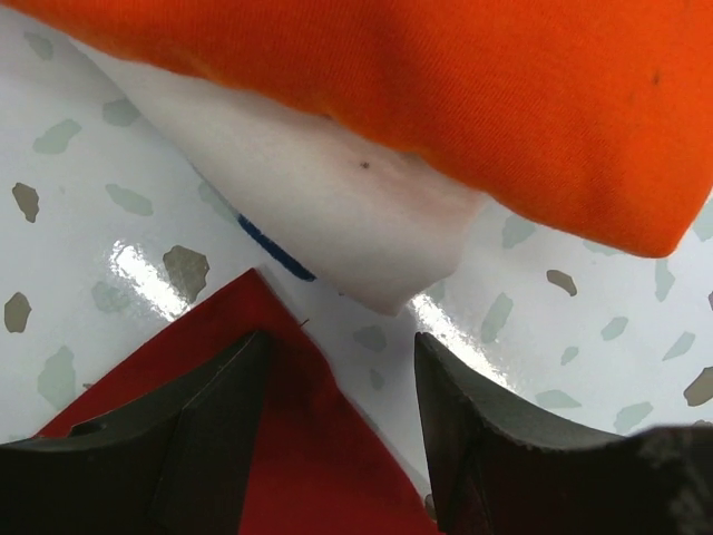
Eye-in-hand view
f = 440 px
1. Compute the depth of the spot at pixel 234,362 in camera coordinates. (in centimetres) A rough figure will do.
11 cm
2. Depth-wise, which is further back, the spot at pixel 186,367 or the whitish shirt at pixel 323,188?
the spot at pixel 186,367
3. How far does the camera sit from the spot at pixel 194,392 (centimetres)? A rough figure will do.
9 cm
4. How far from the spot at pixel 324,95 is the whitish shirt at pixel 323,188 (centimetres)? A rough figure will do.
2 cm
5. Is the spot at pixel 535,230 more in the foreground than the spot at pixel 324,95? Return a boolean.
false
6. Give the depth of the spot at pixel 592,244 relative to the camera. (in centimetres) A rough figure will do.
16 cm
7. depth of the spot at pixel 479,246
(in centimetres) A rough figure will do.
16 cm
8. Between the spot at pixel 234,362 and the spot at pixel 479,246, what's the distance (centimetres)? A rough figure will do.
9 cm
